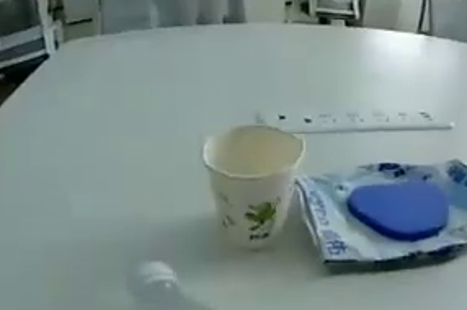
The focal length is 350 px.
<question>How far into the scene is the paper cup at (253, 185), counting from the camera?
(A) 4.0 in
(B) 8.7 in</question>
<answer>B</answer>
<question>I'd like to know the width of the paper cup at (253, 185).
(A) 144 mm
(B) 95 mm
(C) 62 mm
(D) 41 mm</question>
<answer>C</answer>
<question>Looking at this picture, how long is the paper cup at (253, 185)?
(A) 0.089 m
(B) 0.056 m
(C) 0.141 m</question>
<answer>A</answer>
